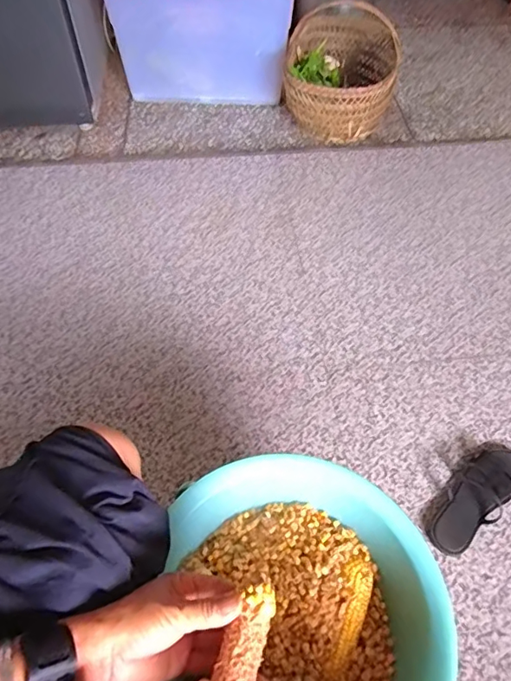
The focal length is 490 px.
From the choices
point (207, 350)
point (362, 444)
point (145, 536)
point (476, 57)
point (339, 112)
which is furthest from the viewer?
point (476, 57)

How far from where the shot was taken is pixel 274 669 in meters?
0.527

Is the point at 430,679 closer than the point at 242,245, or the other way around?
the point at 430,679

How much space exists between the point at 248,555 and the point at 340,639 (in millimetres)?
133

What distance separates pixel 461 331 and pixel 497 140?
0.811m

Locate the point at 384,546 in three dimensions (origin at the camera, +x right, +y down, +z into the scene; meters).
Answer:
(0.161, 0.254, 0.623)

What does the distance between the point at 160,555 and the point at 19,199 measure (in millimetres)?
1168

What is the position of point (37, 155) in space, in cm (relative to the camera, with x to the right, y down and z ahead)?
(-65.5, -55.8, 146.0)

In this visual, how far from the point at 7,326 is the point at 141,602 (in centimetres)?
84.5

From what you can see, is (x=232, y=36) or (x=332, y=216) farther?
(x=232, y=36)

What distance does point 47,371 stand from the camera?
1039mm

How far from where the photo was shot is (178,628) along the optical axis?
1.382ft

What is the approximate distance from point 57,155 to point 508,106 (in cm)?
150.5

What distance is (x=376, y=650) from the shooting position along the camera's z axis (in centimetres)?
57.1

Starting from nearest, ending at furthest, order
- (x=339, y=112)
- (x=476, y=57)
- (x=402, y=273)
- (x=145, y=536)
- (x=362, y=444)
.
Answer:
1. (x=145, y=536)
2. (x=362, y=444)
3. (x=402, y=273)
4. (x=339, y=112)
5. (x=476, y=57)

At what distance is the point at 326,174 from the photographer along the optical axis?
1426 mm

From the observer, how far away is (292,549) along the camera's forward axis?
60.2cm

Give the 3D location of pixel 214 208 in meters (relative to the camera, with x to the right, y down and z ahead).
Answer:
(-0.113, -0.365, 1.334)

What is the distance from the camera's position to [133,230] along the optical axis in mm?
1286

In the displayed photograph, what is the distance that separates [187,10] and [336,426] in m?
1.295

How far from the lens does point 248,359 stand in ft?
3.485

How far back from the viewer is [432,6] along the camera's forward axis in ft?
6.962

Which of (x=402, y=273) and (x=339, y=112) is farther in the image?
(x=339, y=112)
